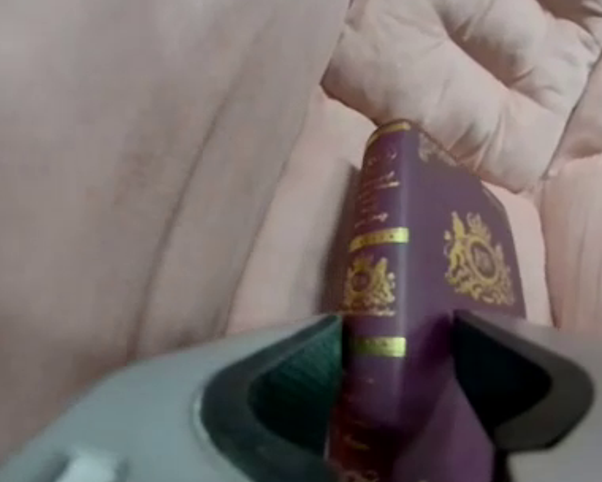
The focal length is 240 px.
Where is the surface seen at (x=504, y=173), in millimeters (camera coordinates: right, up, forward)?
(267, 84, 232)

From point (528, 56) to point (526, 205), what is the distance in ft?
0.702

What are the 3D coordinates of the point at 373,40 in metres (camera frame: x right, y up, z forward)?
(0.053, 0.186, 0.169)

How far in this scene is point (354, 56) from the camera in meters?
0.180

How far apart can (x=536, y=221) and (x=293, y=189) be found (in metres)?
0.326

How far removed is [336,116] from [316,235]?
0.120 m

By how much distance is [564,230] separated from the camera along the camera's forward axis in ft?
0.600

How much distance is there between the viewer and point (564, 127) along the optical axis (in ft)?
0.577

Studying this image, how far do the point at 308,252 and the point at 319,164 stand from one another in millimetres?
71

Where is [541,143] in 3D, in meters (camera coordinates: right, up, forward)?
(0.317, 0.126, 0.195)

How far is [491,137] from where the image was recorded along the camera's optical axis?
211mm

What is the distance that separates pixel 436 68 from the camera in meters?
0.180

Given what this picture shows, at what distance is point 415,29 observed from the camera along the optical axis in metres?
0.159

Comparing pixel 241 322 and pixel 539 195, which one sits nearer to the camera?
pixel 241 322

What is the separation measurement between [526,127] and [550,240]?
16.1cm

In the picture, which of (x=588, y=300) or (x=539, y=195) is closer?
(x=588, y=300)

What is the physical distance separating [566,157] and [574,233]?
12.8 centimetres

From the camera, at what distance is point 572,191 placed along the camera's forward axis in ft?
0.585

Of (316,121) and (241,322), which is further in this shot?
(316,121)

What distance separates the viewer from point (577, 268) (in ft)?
0.529

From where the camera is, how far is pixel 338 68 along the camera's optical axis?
0.621 feet
